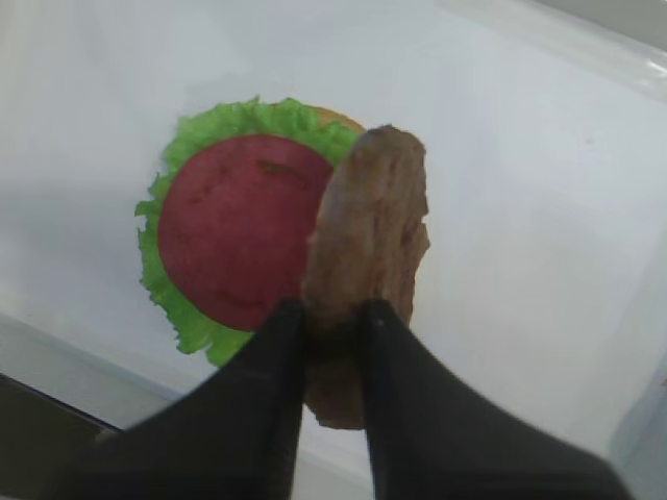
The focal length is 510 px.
Say which is more distant from the camera: point x=329, y=259 or point x=250, y=231. Answer: point x=250, y=231
camera to point x=156, y=69 distance pls
I need it in inches. Answer: approximately 9.4 inches
How far into the scene is point x=620, y=329, counting from the camera? I need it in inches. Answer: approximately 8.9 inches
What distance separates point x=14, y=157 from the camera? I need it in inches. Answer: approximately 9.8 inches
Depth of point x=145, y=329 from the viewer? I need it in inches. Answer: approximately 9.8 inches
Depth of point x=510, y=395 from the viewer? I need it in inches. Answer: approximately 9.2 inches
Measure the straight-line distance from point x=145, y=329 to point x=250, y=231. I need it in inches. Answer: approximately 3.2 inches
